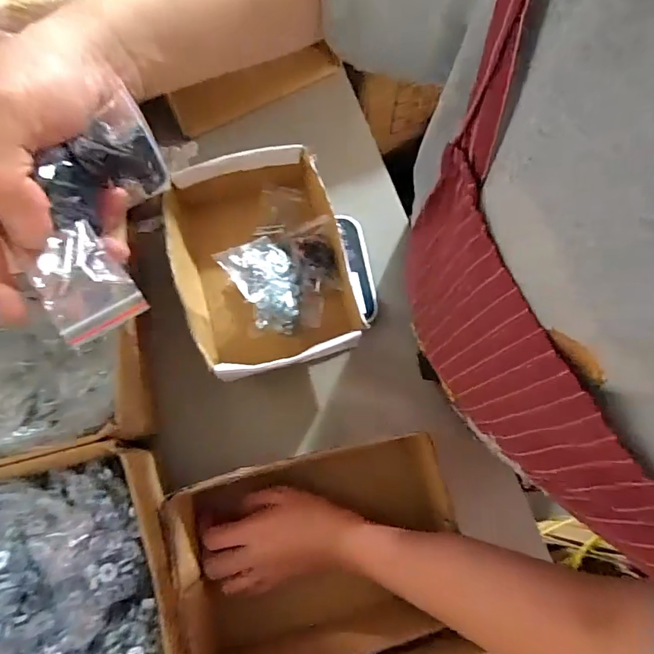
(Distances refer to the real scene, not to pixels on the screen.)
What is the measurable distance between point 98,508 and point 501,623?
328 millimetres

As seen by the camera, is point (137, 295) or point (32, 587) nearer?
point (137, 295)

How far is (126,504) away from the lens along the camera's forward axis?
398 millimetres

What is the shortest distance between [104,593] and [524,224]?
0.394 meters

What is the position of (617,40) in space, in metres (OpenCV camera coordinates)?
(0.097, -0.096, 0.152)

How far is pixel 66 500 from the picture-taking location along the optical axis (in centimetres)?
38.2

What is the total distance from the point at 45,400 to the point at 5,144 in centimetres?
33.7

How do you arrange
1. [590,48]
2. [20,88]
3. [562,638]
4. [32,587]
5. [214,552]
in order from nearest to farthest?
[590,48], [20,88], [562,638], [32,587], [214,552]

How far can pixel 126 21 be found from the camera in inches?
9.39

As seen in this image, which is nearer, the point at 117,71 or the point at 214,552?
the point at 117,71

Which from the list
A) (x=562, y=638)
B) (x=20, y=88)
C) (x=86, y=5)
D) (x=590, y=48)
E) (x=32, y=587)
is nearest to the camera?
(x=590, y=48)

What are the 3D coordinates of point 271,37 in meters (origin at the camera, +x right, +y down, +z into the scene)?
(-0.037, -0.191, 0.300)

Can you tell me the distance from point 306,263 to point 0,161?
326 millimetres

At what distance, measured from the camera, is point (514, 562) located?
13.84 inches

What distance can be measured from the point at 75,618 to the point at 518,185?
0.425 meters

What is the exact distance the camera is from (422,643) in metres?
0.376

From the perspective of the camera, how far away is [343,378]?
523 millimetres

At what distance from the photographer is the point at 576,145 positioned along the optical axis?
176 mm

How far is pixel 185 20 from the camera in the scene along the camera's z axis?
262 mm

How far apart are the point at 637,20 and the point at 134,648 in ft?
1.562

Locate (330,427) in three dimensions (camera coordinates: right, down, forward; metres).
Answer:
(0.004, 0.108, 0.492)

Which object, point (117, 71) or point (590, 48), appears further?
point (117, 71)

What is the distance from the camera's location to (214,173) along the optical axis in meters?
0.503
